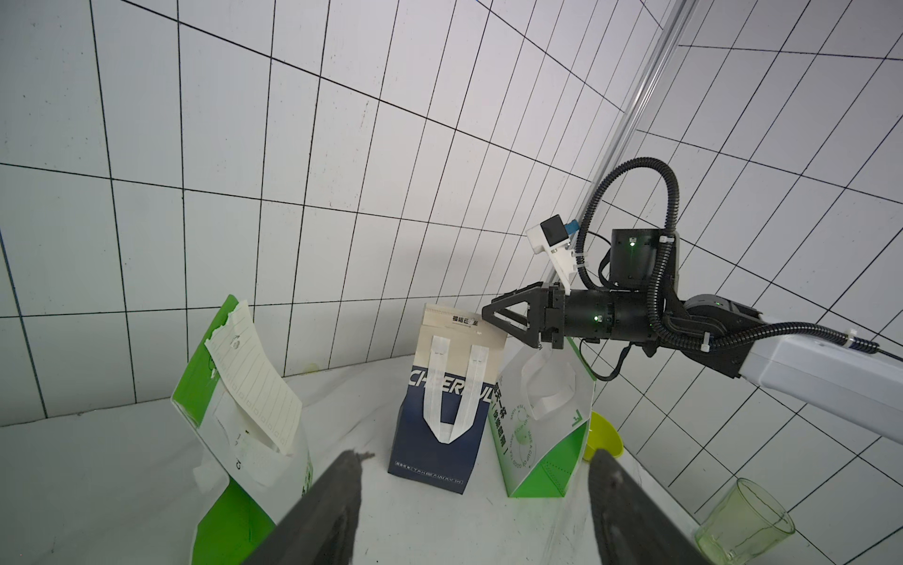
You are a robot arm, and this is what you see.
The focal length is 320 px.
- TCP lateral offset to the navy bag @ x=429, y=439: 52 mm left
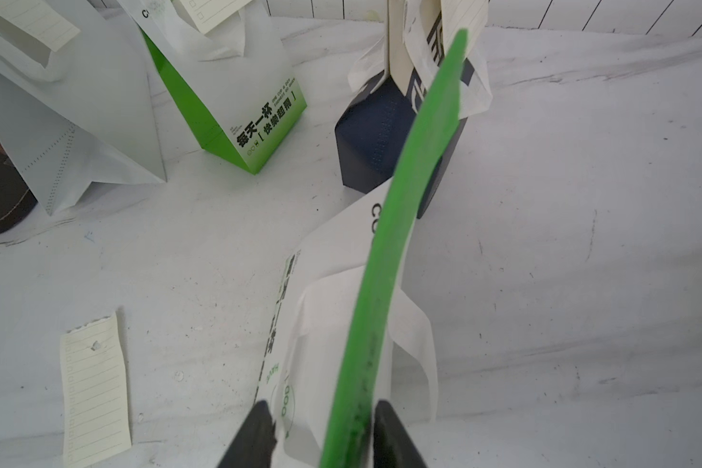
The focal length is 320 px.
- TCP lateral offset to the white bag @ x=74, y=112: 249 mm left
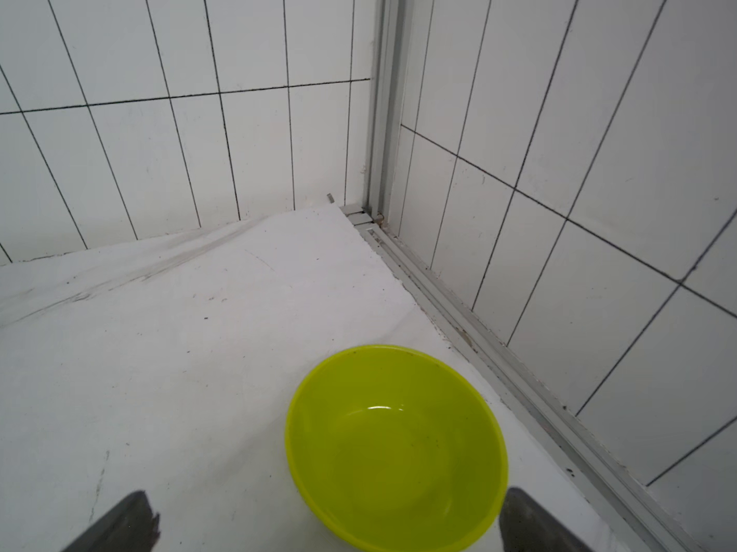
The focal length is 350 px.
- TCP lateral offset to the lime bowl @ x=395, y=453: 46 mm right
